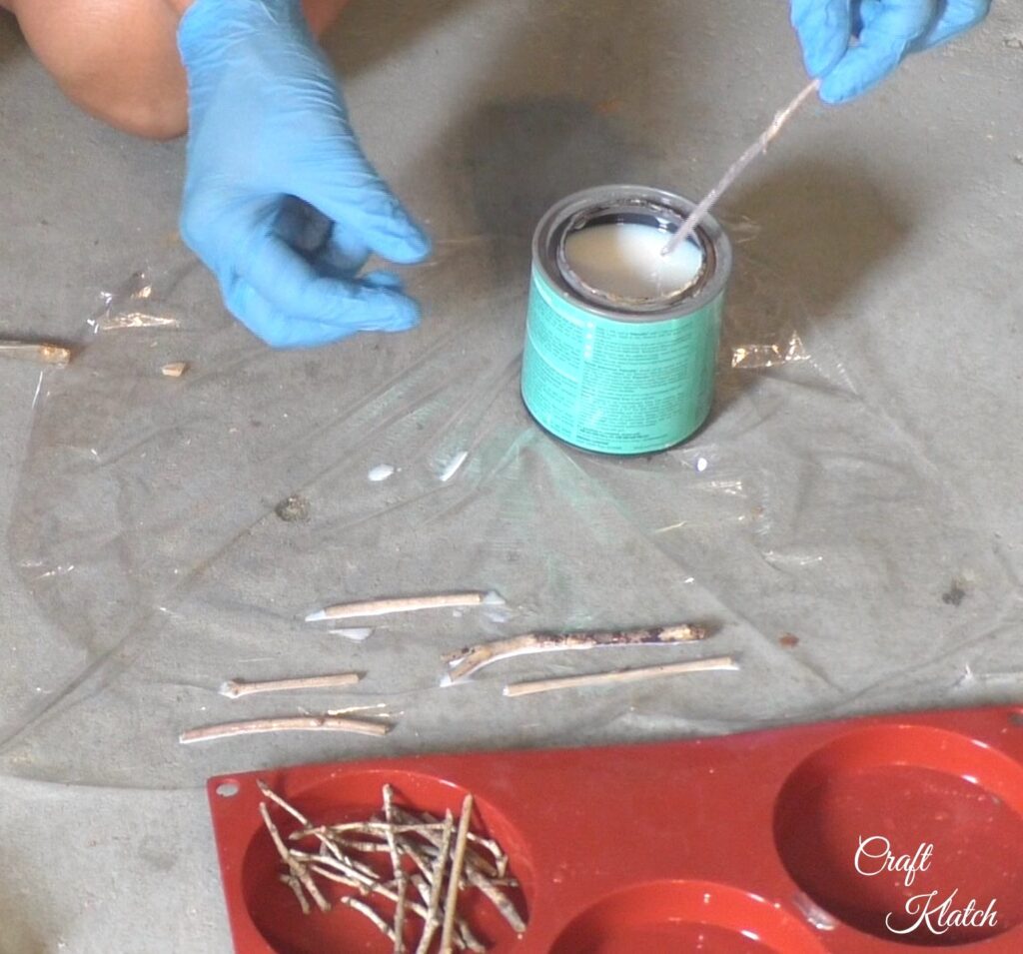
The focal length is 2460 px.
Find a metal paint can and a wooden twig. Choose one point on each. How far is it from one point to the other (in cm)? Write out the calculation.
Metal paint can: at (618, 339), depth ≈ 89.1 cm
Wooden twig: at (561, 642), depth ≈ 88.4 cm
Difference across the image ≈ 11.2 cm
Depth difference = 89.1 - 88.4 = 0.7 cm
Distance = sqrt(difference across the image^2 + depth difference^2) = sqrt(11.2^2 + 0.7^2) = 11.2 cm
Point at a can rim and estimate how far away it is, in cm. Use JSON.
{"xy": [631, 197], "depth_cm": 92.6}
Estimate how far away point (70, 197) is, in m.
1.04
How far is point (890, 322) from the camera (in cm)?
100.6
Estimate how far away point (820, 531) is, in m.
0.93
